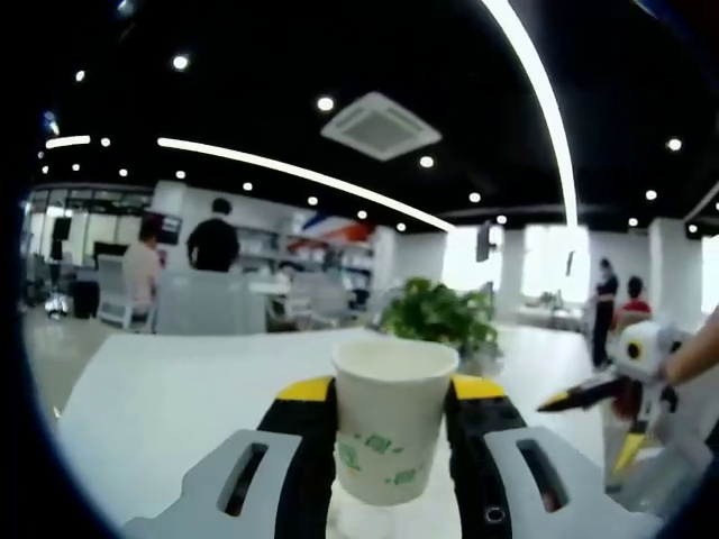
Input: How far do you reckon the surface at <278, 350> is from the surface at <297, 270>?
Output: 15.1 feet
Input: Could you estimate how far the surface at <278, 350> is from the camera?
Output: 2.6 feet
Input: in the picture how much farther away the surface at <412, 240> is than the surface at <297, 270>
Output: 5.6 feet
